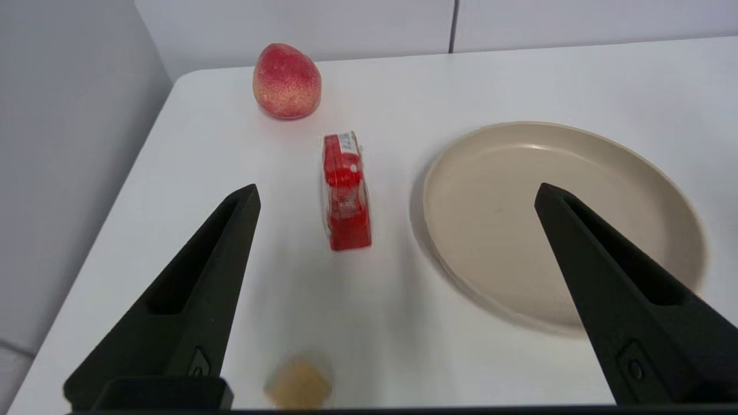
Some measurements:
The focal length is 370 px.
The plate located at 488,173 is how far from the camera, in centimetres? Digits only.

35.7

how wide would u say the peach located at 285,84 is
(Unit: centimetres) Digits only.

7.2

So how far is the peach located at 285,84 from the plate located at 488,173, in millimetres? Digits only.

226

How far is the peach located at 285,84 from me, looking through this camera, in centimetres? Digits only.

38.7

